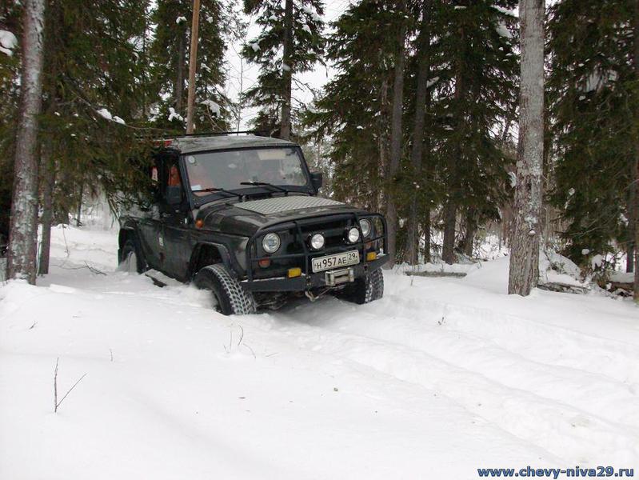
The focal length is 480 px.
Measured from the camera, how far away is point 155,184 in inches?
287

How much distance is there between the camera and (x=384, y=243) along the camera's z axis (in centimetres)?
631

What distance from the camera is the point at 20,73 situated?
639 cm

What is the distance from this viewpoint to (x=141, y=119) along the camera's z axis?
7770 millimetres

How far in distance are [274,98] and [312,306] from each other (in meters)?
11.2

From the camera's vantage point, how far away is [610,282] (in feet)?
28.8

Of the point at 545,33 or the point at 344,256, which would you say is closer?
the point at 344,256

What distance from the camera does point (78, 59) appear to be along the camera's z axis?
7039 millimetres

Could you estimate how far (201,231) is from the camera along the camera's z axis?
6.03 metres

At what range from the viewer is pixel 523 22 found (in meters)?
6.36

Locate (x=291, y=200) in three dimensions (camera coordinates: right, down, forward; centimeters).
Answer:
(-36, -50, 614)

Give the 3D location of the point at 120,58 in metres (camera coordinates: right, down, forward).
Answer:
(-2.98, -2.71, 7.25)

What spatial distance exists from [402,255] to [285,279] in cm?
1062

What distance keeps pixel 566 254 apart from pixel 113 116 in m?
10.3

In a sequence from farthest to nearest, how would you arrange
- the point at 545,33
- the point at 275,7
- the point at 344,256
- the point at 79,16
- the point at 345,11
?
the point at 275,7 → the point at 345,11 → the point at 545,33 → the point at 79,16 → the point at 344,256

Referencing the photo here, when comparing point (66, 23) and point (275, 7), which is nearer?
point (66, 23)

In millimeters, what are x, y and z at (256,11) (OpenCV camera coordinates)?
(-2144, -7748, 16406)

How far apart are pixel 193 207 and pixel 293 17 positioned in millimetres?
11981

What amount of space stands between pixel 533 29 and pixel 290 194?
3.84 meters

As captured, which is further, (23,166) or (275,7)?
(275,7)

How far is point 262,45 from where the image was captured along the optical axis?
647 inches

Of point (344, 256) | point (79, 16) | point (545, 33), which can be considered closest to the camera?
point (344, 256)

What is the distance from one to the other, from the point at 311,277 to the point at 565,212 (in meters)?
8.85
